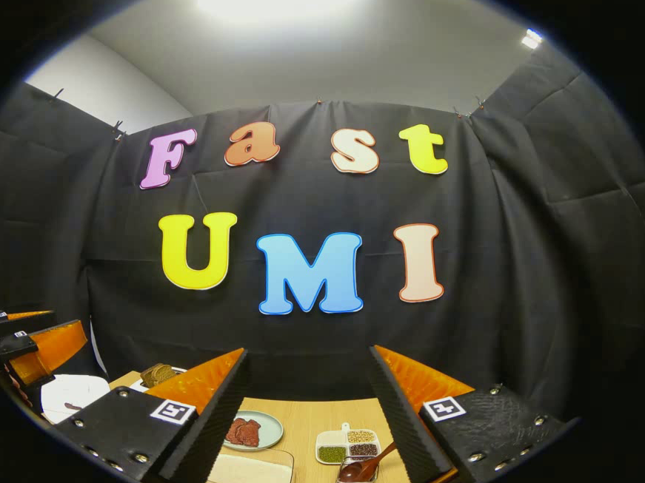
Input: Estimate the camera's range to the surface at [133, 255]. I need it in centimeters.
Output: 73.4
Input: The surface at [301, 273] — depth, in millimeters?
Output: 787
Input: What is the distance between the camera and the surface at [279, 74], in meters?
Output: 1.760
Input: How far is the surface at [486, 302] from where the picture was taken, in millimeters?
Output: 696
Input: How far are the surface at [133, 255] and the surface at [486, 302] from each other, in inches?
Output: 54.0
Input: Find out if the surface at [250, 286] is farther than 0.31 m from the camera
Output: yes
